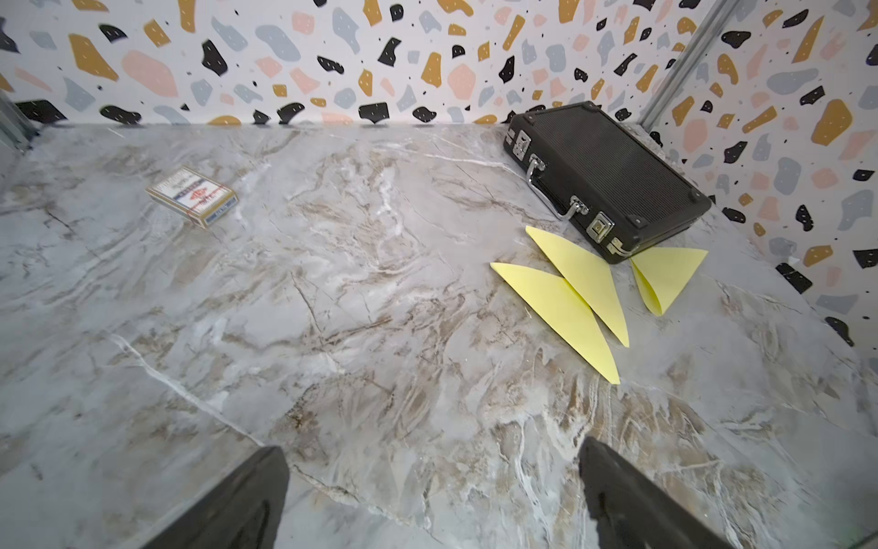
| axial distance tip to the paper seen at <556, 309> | 28.6 cm |
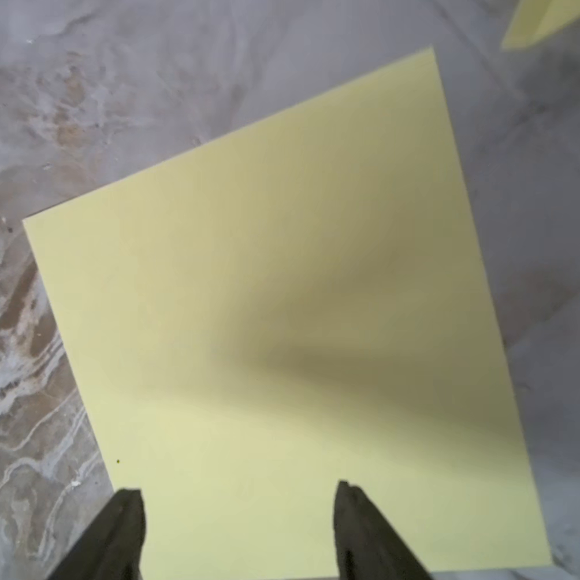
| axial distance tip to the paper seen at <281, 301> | 4.8 cm |
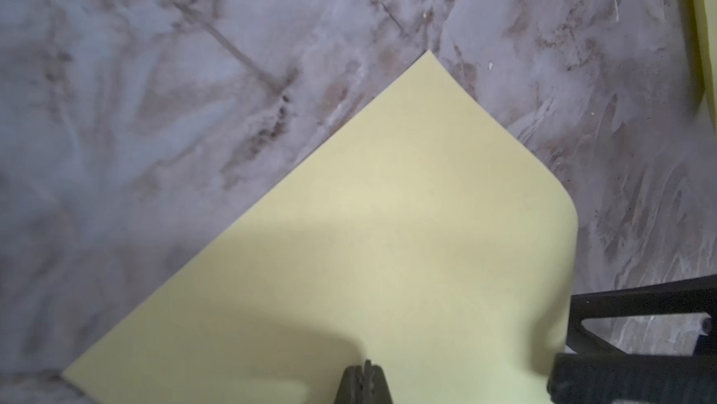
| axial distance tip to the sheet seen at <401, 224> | 2.9 cm |
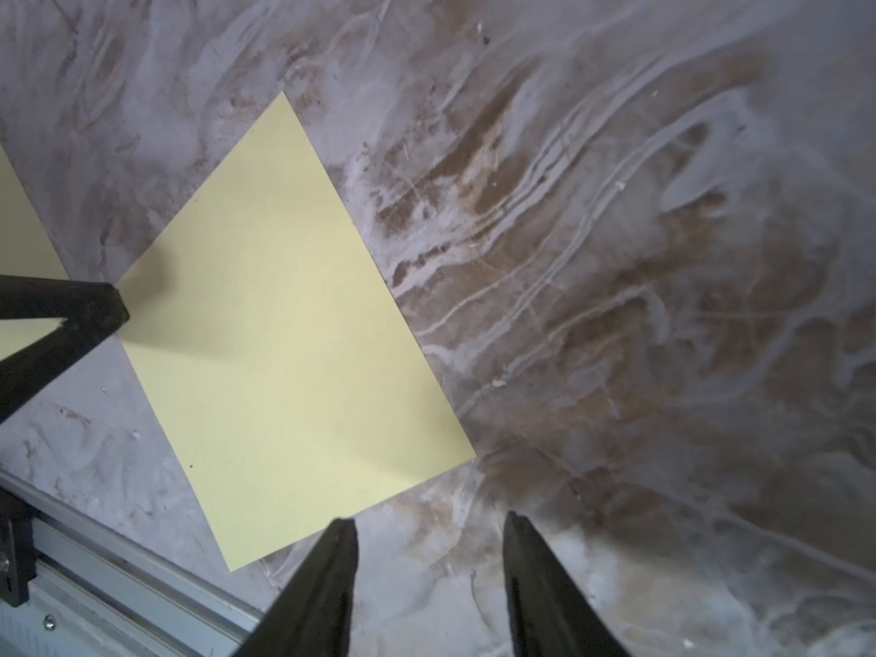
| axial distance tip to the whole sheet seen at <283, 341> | 7.1 cm |
